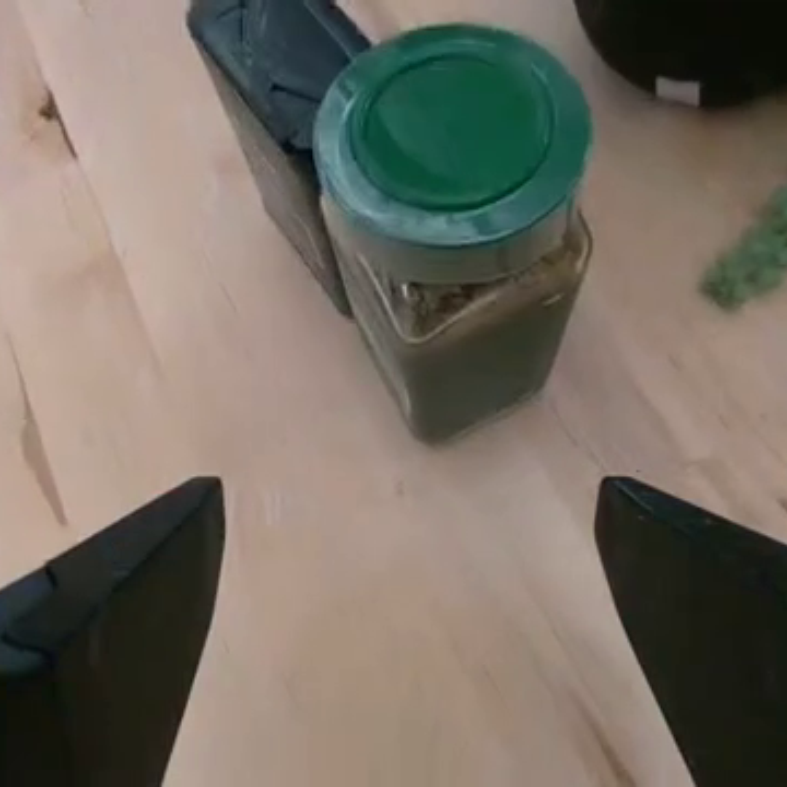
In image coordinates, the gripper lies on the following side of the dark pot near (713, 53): left.
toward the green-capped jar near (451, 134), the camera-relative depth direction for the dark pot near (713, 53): closer
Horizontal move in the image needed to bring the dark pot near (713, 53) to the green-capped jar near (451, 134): left.
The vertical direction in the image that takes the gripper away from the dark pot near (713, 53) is down.
